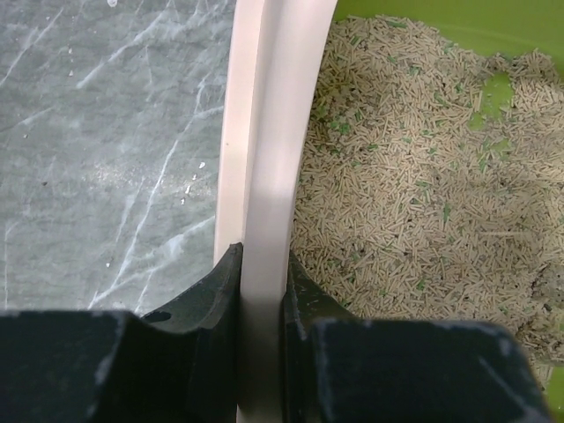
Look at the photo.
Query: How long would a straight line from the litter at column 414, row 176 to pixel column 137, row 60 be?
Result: 0.213 m
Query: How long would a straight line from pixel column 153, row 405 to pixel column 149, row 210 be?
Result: 0.212 m
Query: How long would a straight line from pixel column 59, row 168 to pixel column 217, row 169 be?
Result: 0.108 m
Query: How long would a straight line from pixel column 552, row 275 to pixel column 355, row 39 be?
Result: 0.226 m
